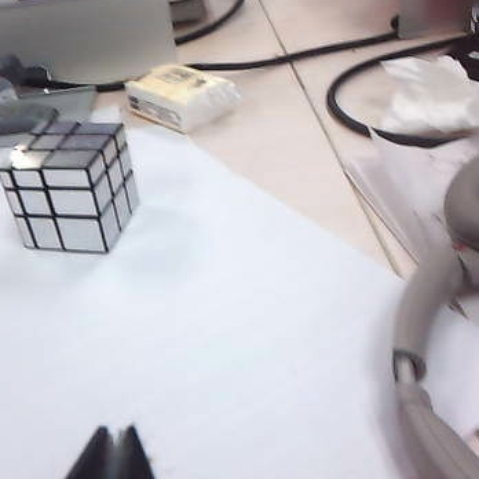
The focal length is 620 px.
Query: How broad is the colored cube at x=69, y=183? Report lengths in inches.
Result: Around 3.2 inches.
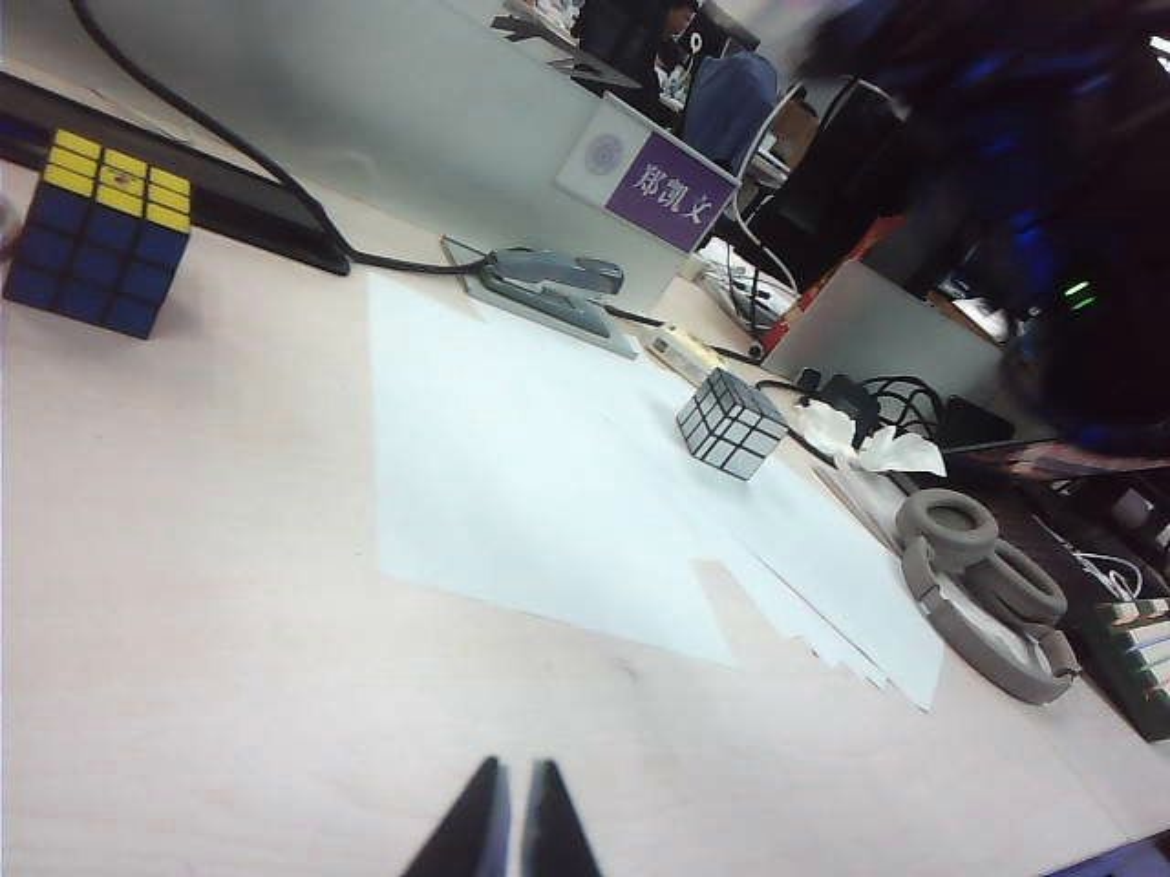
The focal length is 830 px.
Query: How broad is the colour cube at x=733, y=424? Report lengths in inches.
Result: Around 3.0 inches.
